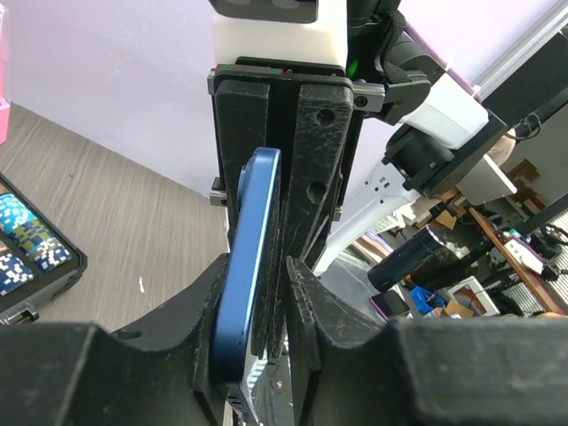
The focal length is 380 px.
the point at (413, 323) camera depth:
1.4 inches
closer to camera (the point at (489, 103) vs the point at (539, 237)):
the point at (489, 103)
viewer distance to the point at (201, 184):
32.7 inches
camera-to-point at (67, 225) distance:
21.1 inches
